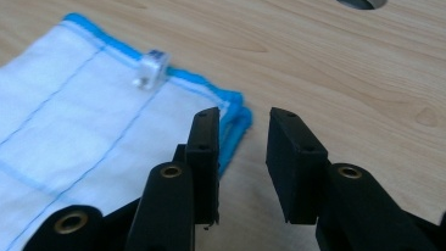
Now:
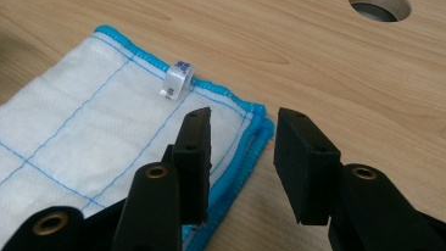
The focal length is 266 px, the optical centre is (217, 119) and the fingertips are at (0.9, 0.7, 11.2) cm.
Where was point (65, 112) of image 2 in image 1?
[30, 105]
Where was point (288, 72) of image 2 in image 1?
[266, 60]
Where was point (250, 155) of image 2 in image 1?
[228, 144]
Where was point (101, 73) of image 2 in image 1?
[70, 63]
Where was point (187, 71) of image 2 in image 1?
[161, 60]
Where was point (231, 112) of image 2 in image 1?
[207, 101]
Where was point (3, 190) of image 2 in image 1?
out of view
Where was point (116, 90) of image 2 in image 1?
[86, 81]
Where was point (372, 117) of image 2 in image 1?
[350, 104]
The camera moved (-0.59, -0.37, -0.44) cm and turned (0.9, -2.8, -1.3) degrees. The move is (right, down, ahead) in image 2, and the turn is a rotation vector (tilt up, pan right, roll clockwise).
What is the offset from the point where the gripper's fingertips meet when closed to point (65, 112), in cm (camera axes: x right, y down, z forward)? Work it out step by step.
In image 1: (30, 105)
Lens distortion: small
With the camera's turn undone = (30, 105) rotated by (-0.9, 2.8, 1.3) degrees = (49, 106)
Shift in x = 49 − 65 = -16 px
Pixels from centre = 49 − 217 = -168 px
Depth = (focal length × move right − pixels from centre × move ahead) ÷ shift = (266 × (-0.59) − (-168) × (-0.44)) ÷ (-16) = (-156.94 − 73.92) ÷ (-16) = -230.86 ÷ (-16) = 14.4 cm
Right of the camera = (x − centre x) × depth ÷ focal length = (65 − 217) × 14.4 ÷ 266 = -8.2 cm
Down from the camera = (y − centre y) × depth ÷ focal length = (112 − 119) × 14.4 ÷ 266 = -0.4 cm
Offset = (right, down, depth) − fingertips = (-8.2, -0.4, 14.4) − (0.9, 0.7, 11.2) = (-9.1, -1.1, 3.2) cm
Between the fingers? no
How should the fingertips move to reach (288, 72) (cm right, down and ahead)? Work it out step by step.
In image 1: (266, 60)
Lens distortion: small
With the camera's turn undone = (266, 60) rotated by (-0.9, 2.8, 1.3) degrees = (281, 65)
Shift in x = 281 − 288 = -7 px, too small to triangulate
Depth ≈ 18.0 cm
Right of the camera = (x − centre x) × depth ÷ focal length = (288 − 217) × 18.0 ÷ 266 = 4.8 cm
Down from the camera = (y − centre y) × depth ÷ focal length = (72 − 119) × 18.0 ÷ 266 = -3.2 cm
Offset = (right, down, depth) − fingertips = (4.8, -3.2, 18.0) − (0.9, 0.7, 11.2) = (3.9, -3.9, 6.8) cm
Between the fingers? no
